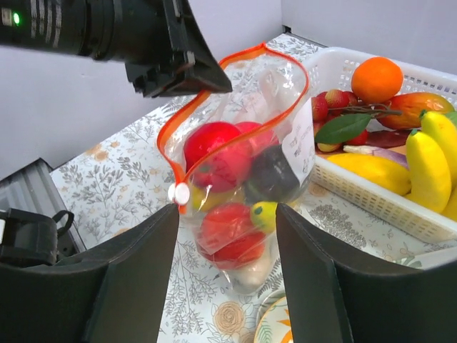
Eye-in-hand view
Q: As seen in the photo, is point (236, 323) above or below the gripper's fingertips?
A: Point (236, 323) appears below the gripper's fingertips in the photo.
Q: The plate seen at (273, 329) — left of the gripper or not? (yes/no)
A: No
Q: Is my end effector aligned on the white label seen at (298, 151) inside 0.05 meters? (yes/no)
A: No
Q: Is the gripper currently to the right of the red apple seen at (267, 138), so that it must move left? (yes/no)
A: No
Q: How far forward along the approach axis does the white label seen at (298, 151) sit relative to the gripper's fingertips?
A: Close to 0.097 meters.
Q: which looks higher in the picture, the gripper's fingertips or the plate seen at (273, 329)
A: The gripper's fingertips are higher in the picture.
